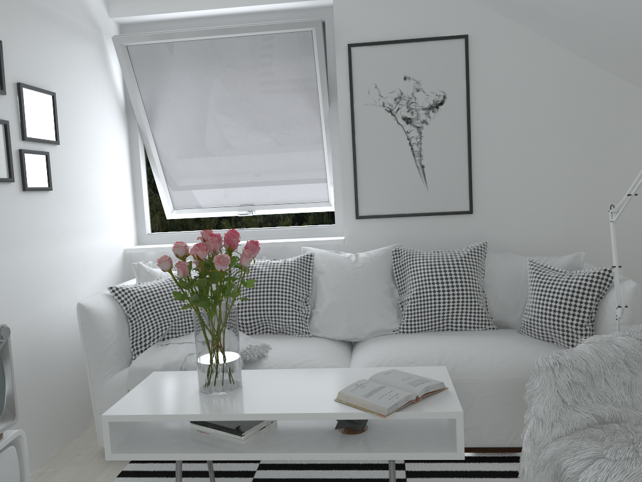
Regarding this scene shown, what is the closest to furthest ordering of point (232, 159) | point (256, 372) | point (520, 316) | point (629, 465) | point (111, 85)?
point (629, 465) → point (256, 372) → point (520, 316) → point (111, 85) → point (232, 159)

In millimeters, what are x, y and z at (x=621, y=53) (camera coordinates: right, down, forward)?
(1603, -998, 2964)

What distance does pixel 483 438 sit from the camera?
247 cm

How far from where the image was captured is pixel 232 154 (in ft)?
12.7

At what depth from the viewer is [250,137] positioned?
3.78 m

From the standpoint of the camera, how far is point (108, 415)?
6.19 feet

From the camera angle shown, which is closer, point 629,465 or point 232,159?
point 629,465

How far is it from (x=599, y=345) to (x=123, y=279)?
9.19 feet

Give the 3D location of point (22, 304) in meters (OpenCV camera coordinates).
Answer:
(-1.37, 0.29, 2.56)

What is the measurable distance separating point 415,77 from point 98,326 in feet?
7.47

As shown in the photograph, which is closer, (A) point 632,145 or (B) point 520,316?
(B) point 520,316

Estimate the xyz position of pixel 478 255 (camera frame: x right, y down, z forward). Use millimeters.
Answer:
(859, 77, 3030)

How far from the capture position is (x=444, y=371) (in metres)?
2.14

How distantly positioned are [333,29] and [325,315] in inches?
72.0

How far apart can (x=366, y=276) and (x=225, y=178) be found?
147 centimetres

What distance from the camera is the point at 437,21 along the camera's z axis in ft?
11.0

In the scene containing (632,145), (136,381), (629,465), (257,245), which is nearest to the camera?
(629,465)

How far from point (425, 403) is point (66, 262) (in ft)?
6.73

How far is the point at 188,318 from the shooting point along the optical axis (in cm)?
300

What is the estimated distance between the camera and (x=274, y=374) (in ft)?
7.27

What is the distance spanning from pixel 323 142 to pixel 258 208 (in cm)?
71

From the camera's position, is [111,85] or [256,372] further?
[111,85]

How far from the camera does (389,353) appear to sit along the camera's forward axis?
104 inches
